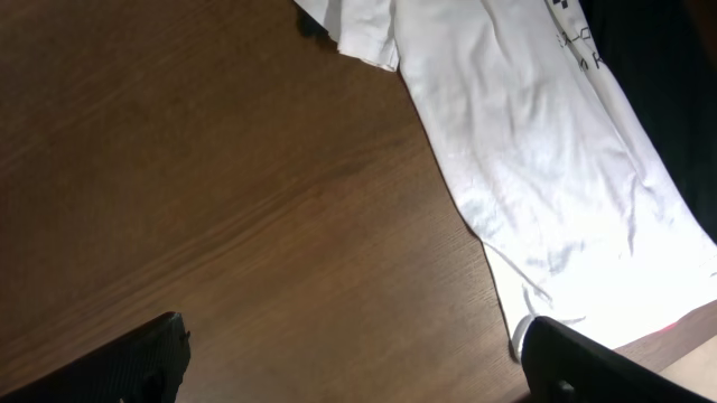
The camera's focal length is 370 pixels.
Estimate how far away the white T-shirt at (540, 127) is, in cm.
36.8
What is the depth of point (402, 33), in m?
0.336
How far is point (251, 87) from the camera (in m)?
0.346
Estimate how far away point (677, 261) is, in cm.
39.1
